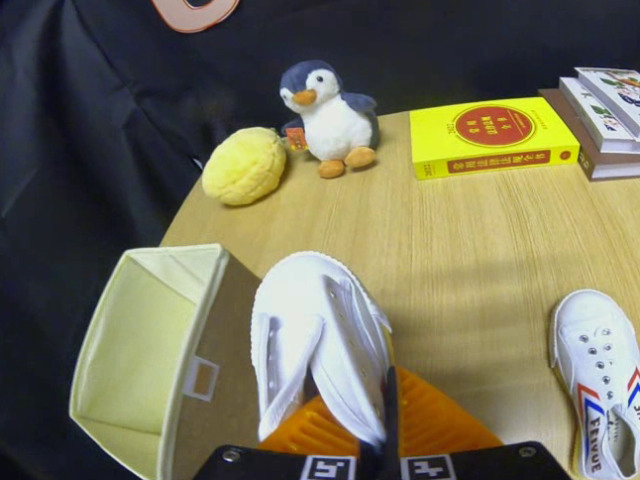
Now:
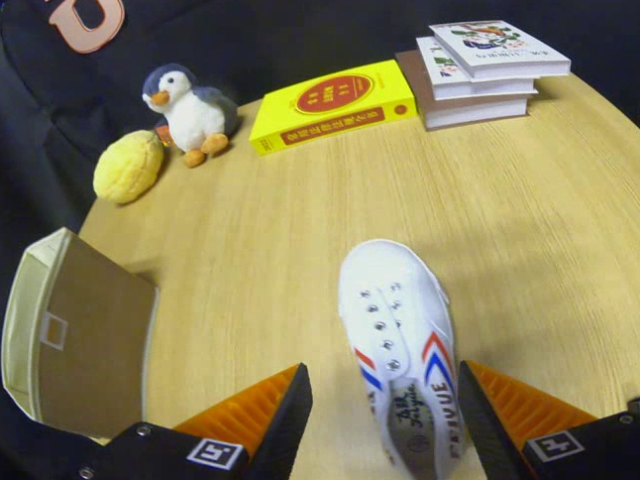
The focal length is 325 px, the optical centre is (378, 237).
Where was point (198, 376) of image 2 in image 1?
hidden
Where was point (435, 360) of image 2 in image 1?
[637, 389]
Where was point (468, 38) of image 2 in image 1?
[619, 90]
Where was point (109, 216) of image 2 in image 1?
[212, 217]
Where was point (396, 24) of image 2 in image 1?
[532, 56]
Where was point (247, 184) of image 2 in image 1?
[411, 209]
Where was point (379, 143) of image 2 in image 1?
[549, 186]
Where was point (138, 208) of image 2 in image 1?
[255, 214]
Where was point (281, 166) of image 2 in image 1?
[448, 195]
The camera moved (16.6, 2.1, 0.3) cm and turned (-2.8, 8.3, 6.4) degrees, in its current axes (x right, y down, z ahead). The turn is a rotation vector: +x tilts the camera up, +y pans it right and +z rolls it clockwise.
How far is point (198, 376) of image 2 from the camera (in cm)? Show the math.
Same point in image 1: hidden, so can't triangulate
Depth by eye ≈ 27.7 cm
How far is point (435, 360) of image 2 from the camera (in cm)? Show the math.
Same point in image 1: (637, 389)
Lens distortion: too large to triangulate
Depth by eye ≈ 19.7 cm
